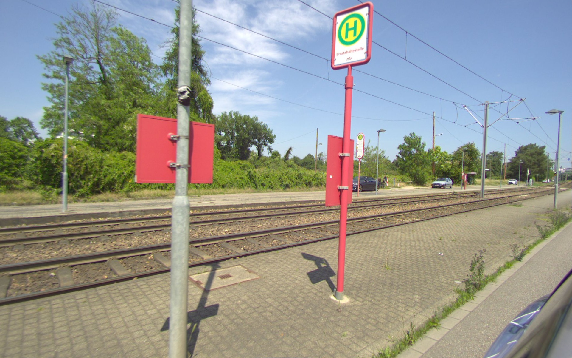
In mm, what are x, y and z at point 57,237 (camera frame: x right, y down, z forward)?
(-4836, 1289, 6348)

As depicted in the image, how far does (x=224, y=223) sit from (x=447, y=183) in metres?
38.7

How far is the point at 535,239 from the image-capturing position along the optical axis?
22.7 feet

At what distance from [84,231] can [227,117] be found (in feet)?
225

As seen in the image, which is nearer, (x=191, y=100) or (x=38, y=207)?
(x=191, y=100)

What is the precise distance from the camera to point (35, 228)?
7278 mm

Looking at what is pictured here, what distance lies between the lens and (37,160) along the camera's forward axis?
1415 centimetres

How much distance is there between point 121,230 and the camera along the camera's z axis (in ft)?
23.6

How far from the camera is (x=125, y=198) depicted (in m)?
15.5

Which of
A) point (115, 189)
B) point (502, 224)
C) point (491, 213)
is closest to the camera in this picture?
point (502, 224)

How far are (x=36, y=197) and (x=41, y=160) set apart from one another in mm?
1737

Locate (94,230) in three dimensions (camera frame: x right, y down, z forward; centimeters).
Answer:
(-481, 135, 759)

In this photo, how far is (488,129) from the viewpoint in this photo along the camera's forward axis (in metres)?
23.2

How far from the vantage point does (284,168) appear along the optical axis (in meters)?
68.4

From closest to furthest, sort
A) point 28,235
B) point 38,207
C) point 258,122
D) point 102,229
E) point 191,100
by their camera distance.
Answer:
point 191,100, point 28,235, point 102,229, point 38,207, point 258,122

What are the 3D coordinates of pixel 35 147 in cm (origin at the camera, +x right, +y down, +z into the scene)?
(-1153, -125, 1383)

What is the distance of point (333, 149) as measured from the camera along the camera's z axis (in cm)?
319

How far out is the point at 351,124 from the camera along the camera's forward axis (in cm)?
330

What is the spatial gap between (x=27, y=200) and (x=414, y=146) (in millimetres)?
41953

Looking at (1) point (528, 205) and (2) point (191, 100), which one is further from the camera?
(1) point (528, 205)

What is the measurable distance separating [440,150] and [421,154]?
7453 millimetres

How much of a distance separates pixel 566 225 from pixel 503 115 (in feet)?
53.5

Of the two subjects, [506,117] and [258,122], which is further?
[258,122]
